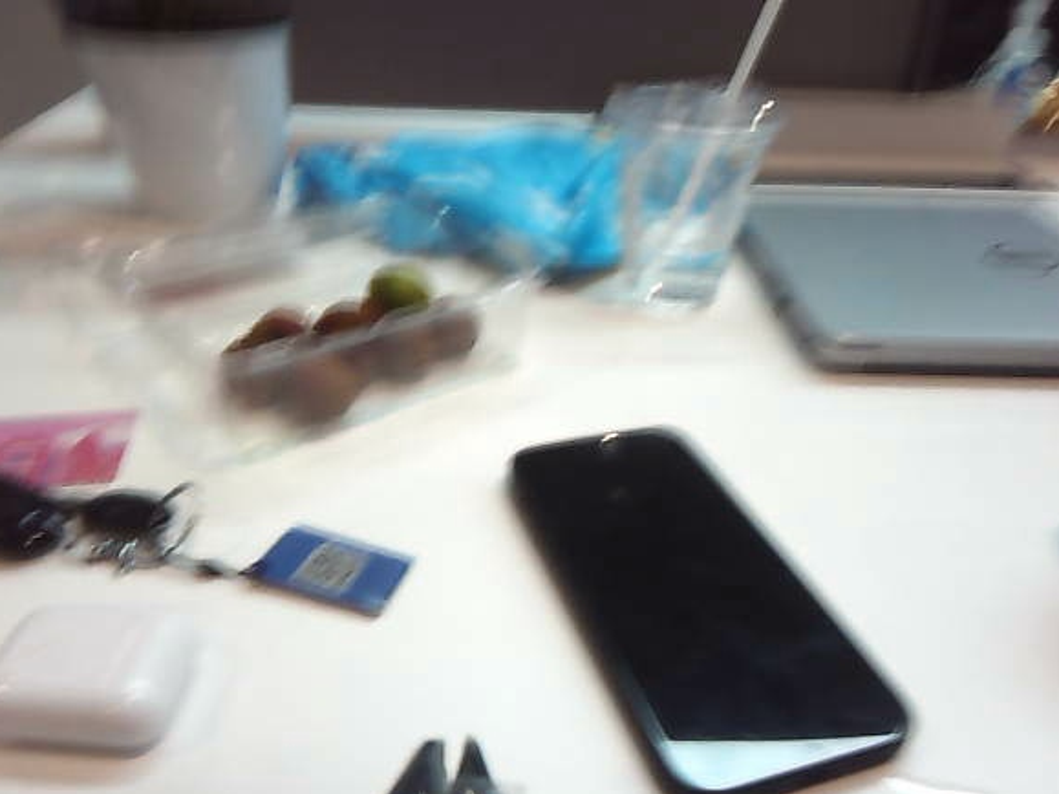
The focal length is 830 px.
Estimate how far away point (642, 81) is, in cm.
76.4
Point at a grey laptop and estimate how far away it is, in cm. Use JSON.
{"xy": [887, 278], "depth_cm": 48.6}
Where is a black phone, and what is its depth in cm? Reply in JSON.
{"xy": [745, 690], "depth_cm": 25.0}
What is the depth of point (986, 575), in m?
0.310
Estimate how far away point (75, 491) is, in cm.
33.1
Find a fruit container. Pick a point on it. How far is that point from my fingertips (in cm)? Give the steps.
Where the fingertips would meet: at (450, 774), depth ≈ 9.5 cm
Fruit container: at (262, 357), depth ≈ 31.6 cm
Ahead = object depth − fingertip depth = 31.6 − 9.5 = 22.1 cm
Right of the fingertips ≈ -9.3 cm
Down from the fingertips ≈ -7.0 cm
Total distance = √(ahead² + right² + down²) = √(22.1² + (-9.3)² + (-7.0)²) = 25.0 cm
